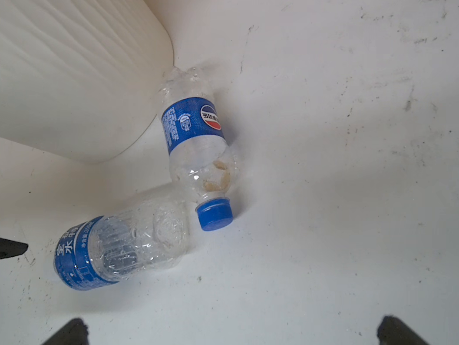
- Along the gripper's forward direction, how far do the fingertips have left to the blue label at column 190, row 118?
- 19.8 centimetres or so.
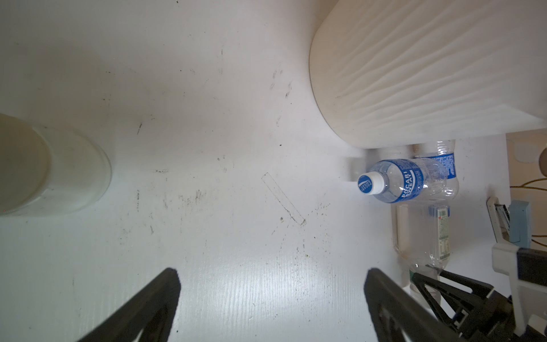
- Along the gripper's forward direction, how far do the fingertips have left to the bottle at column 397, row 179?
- 17.2 centimetres or so.
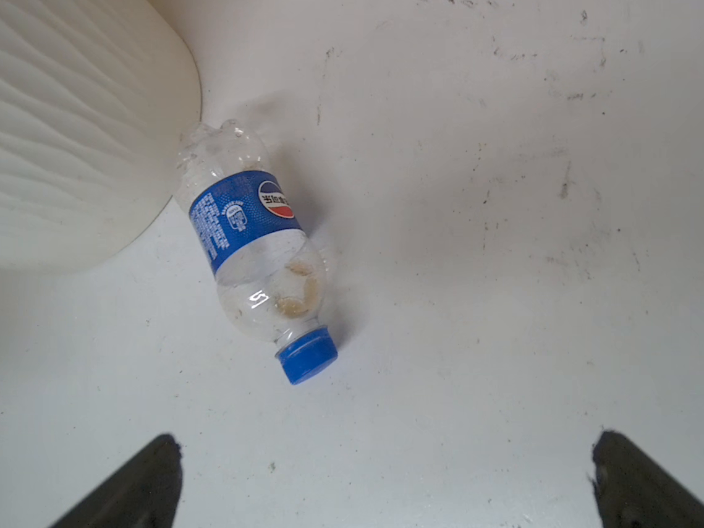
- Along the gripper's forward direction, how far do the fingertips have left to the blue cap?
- 11.0 centimetres or so.
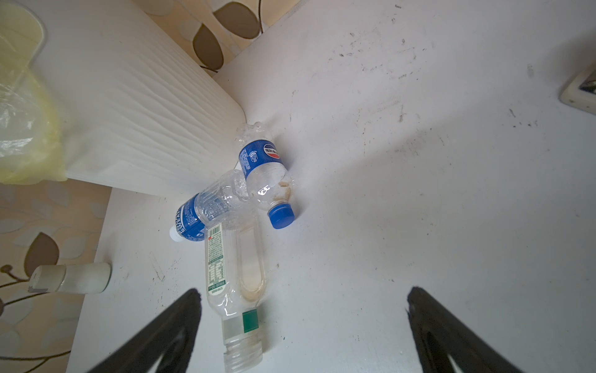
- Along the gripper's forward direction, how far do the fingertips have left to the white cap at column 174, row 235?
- 21.2 centimetres or so.
